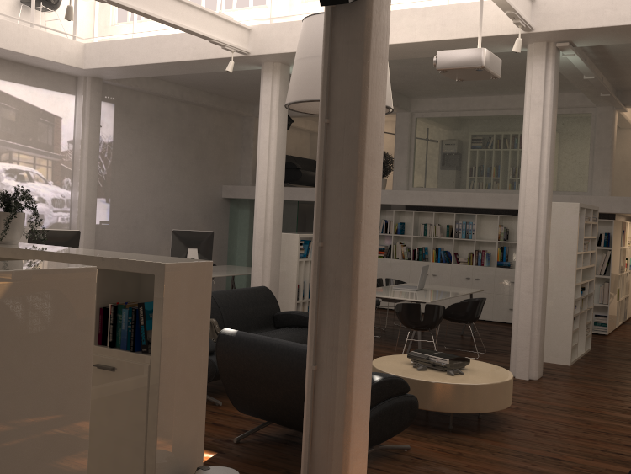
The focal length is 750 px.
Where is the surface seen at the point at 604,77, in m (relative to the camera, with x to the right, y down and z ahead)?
(5.76, -3.18, 15.15)

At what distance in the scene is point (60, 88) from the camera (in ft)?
50.6

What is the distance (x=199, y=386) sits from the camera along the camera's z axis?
17.8 ft

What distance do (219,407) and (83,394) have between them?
4.36m

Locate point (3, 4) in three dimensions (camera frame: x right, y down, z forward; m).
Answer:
(-6.02, -4.49, 14.08)

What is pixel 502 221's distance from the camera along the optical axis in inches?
697

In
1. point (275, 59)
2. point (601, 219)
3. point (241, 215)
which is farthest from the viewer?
point (241, 215)

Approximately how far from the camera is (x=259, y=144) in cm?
1360

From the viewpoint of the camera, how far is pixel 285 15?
44.8ft

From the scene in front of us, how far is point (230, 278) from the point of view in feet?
69.1

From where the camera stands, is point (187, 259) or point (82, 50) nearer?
point (187, 259)

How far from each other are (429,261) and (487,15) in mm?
8575

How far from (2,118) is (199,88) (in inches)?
224

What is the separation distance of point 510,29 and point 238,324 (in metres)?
5.69

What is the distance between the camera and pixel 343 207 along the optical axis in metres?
5.68

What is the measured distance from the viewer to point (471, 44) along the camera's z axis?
37.5 feet

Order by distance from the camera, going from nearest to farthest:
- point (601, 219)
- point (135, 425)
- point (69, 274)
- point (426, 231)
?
point (69, 274) → point (135, 425) → point (601, 219) → point (426, 231)

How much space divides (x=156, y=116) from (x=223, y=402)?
10808 millimetres

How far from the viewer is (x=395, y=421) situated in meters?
7.12

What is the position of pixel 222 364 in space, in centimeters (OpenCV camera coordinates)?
(-90, 123, 720)

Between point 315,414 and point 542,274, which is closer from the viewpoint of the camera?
point 315,414

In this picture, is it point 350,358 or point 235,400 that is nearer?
point 350,358

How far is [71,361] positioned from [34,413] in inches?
14.1
